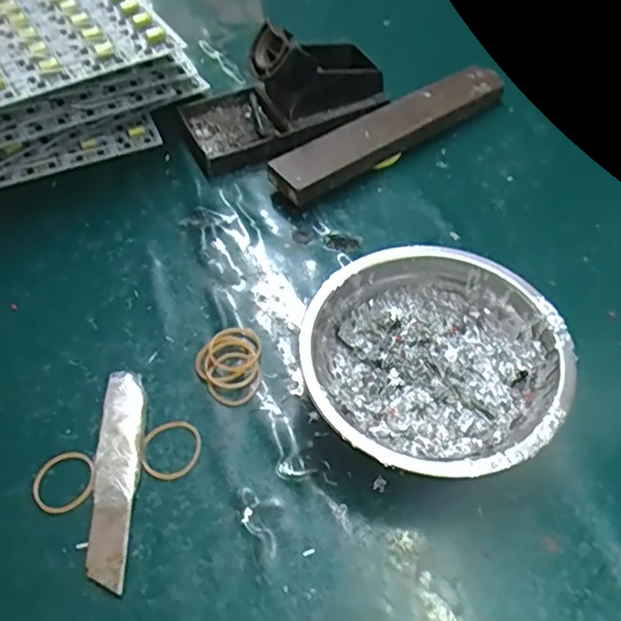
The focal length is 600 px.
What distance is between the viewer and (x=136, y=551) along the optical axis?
273mm

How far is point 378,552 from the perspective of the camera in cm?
27.0

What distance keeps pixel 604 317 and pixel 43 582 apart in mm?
319

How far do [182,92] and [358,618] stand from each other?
0.365 metres

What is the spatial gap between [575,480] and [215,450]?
175 mm

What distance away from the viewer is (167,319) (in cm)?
35.1

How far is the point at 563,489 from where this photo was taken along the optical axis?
283 millimetres

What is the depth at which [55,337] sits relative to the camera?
34.6 centimetres

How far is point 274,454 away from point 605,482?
0.159m

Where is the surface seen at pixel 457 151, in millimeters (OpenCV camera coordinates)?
(105, -113, 427)

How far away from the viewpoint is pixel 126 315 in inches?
13.98

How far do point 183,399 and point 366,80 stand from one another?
0.878 feet

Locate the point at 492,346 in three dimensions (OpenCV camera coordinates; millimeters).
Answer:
(97, 19, 320)

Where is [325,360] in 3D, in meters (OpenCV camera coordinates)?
(0.008, 0.025, 0.306)

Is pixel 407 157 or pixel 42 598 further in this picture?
pixel 407 157

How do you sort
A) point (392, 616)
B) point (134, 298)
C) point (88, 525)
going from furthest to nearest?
point (134, 298) > point (88, 525) > point (392, 616)

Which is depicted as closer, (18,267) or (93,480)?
(93,480)

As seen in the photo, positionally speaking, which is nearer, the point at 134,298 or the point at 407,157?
the point at 134,298

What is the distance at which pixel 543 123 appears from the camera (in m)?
0.447

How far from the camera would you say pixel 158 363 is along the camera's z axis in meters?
0.334

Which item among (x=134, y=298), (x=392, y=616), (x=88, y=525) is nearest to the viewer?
(x=392, y=616)

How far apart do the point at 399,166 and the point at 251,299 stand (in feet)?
0.494

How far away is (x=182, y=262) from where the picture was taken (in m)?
0.377
